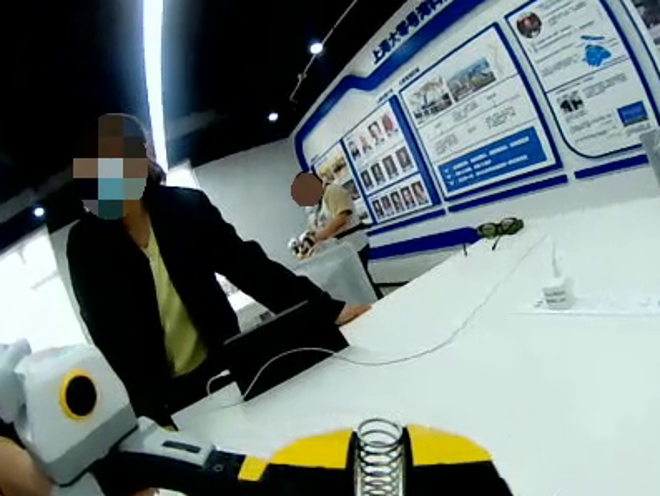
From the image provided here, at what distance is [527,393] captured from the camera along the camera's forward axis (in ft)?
0.923

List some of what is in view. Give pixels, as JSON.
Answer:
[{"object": "spring", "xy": [376, 473]}]

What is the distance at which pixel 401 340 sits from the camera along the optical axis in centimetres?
57.2

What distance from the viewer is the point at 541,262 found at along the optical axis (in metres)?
0.612

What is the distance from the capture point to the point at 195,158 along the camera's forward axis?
4748mm

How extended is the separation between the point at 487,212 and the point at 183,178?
3.900 metres

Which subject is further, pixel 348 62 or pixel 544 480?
pixel 348 62

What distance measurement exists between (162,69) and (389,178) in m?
2.384

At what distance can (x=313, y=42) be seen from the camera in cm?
294.8

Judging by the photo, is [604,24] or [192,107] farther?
[192,107]

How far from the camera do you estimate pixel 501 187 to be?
2.361m

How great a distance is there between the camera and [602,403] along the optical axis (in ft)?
0.679

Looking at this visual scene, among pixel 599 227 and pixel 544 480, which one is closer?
pixel 544 480

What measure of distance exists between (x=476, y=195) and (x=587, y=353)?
2546 mm

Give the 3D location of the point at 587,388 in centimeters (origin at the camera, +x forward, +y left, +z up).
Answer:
(23.6, -23.1, -12.9)

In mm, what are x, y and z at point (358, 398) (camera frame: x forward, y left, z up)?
(436, -34, -200)

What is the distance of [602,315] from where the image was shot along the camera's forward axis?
327mm

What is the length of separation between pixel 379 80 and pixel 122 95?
8.282ft
